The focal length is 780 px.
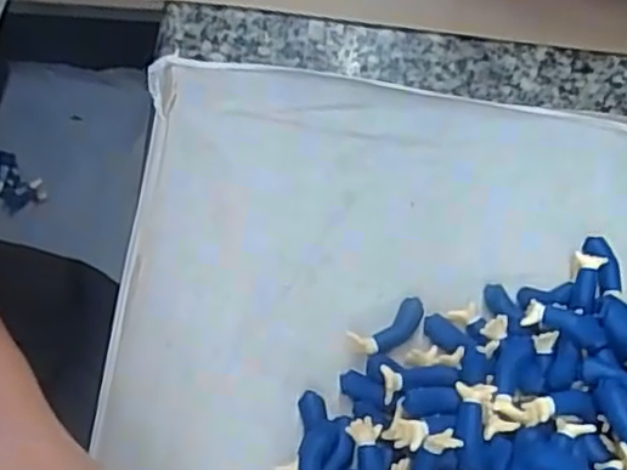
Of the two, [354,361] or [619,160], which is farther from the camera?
[619,160]

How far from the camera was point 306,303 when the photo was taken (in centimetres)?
28.2

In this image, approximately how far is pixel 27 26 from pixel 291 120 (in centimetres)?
94.1

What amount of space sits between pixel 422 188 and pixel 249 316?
0.083 m

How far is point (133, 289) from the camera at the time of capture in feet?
0.921

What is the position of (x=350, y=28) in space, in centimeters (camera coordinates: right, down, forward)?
(1.6, -8.3, 32.7)

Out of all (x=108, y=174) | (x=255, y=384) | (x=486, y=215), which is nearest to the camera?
(x=255, y=384)

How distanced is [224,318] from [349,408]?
55 millimetres

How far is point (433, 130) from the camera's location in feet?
1.007

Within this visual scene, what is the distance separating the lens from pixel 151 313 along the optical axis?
279 millimetres

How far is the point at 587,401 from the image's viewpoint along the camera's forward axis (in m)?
0.240

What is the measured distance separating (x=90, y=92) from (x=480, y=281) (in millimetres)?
992

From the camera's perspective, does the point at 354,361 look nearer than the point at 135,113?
Yes

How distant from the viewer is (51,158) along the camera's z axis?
1.131 m

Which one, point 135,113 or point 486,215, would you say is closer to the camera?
point 486,215

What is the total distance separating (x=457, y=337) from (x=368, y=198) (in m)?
0.066

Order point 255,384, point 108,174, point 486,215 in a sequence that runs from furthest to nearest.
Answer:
point 108,174 > point 486,215 > point 255,384

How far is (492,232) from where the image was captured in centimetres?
29.0

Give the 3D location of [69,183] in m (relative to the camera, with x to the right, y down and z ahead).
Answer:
(-0.331, -0.066, 1.120)

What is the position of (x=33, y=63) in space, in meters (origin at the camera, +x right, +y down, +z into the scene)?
(-0.390, -0.236, 1.174)

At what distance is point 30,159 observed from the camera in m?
1.128

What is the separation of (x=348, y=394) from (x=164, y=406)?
0.205ft

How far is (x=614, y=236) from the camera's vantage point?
28.4cm
